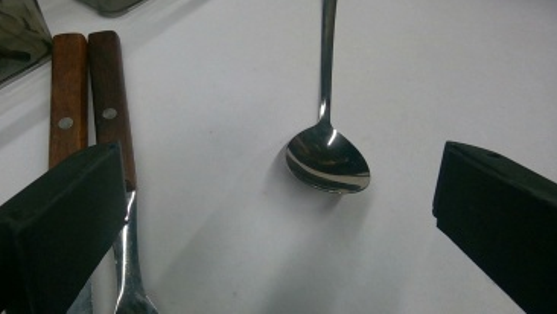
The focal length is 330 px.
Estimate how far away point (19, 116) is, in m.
0.153
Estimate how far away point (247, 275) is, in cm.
12.3
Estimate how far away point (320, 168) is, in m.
0.139
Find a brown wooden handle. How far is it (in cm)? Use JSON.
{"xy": [108, 104], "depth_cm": 15.1}
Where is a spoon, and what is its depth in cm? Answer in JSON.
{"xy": [326, 163], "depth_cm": 14.2}
